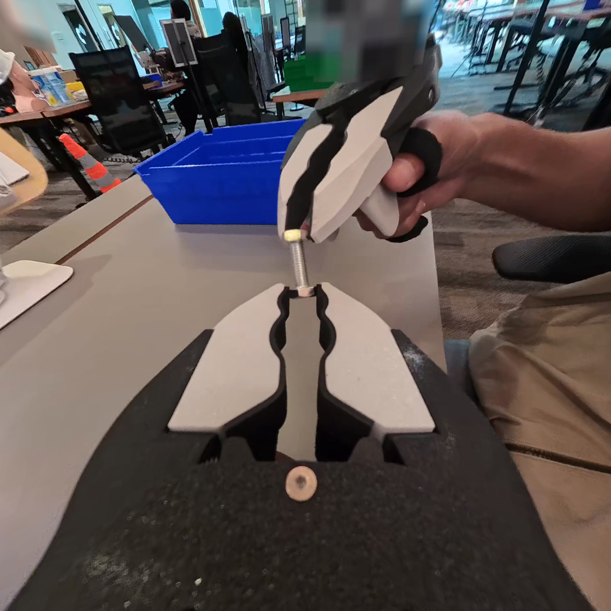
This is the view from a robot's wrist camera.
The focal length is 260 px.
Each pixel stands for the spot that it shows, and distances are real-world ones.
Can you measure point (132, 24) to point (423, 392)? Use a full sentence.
Measured point to point, point (132, 24) and point (423, 392) are 468.9 cm apart.
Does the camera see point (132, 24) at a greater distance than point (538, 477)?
yes
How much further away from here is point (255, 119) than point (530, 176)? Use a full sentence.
The front-to-back separation from point (530, 176) back to point (255, 119) is 170.1 cm.
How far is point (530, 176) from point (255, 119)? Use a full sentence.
The actual distance between point (530, 176) and point (255, 119) is close to 220.7 cm.
